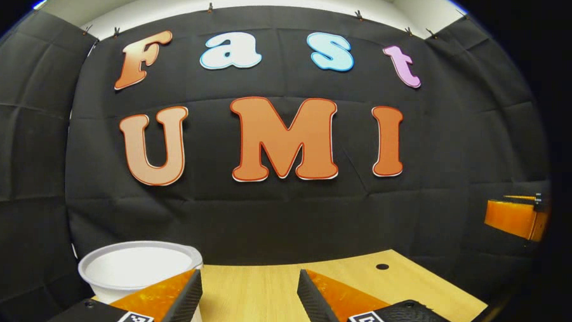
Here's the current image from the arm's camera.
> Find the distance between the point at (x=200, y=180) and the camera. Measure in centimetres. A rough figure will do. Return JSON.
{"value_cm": 60}
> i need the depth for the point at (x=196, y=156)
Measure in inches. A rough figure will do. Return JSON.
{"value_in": 24}
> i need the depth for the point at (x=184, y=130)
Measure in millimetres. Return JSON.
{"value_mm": 593}
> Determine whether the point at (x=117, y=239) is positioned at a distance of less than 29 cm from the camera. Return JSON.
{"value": false}
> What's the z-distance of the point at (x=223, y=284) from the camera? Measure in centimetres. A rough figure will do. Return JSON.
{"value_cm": 49}
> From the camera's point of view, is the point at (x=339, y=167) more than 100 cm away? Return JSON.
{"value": false}
